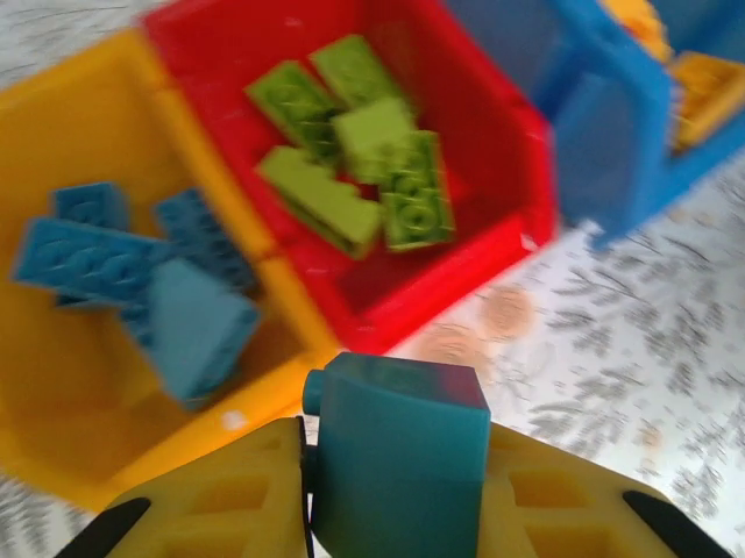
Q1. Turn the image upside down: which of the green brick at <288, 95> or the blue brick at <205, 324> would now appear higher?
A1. The blue brick.

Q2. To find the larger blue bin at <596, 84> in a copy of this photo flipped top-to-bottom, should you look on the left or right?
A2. Right.

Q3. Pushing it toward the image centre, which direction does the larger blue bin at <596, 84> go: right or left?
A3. Left.

